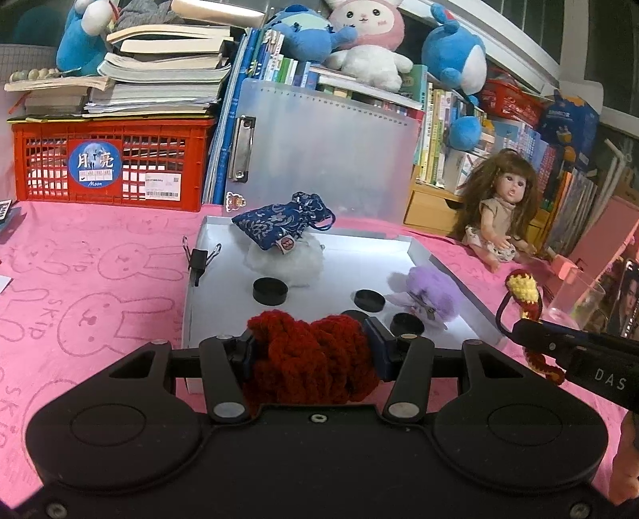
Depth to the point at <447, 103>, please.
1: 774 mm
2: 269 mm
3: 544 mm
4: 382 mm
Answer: 3
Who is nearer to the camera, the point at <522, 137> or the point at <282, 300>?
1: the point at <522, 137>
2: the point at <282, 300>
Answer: 2
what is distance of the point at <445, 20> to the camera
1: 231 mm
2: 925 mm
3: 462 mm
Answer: 3
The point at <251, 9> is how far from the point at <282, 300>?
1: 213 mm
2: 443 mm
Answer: 2
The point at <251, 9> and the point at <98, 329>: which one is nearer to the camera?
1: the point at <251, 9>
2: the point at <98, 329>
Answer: 2
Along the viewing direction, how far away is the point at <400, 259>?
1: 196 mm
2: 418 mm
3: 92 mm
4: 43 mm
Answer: 2
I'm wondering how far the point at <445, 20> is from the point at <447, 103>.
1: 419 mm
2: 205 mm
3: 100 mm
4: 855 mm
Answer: 2
